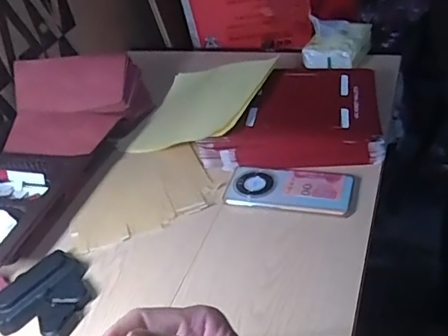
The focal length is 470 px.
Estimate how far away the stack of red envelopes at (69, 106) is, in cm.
71.4
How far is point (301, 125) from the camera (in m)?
0.696
